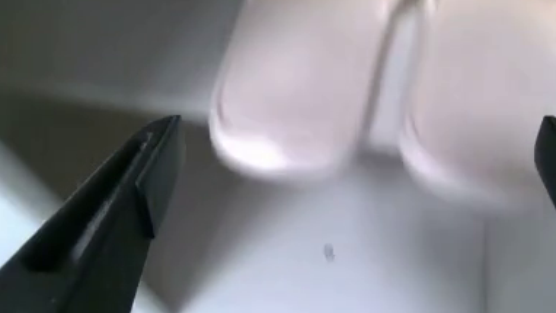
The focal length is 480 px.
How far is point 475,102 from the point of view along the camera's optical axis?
7.99 inches

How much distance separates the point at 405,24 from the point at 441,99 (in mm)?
53

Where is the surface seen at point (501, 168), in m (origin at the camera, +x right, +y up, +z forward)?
(0.092, -0.005, 0.187)

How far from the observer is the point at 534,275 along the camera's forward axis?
0.991ft

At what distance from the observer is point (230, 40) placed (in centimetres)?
22.5

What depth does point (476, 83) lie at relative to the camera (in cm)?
20.7

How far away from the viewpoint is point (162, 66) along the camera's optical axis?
0.750ft

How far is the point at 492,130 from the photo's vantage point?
196mm

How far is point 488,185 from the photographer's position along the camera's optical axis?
7.27 inches

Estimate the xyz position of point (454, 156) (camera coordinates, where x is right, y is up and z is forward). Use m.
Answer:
(0.073, 0.000, 0.190)

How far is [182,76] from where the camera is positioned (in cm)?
22.4

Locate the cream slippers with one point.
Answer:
(476, 54)
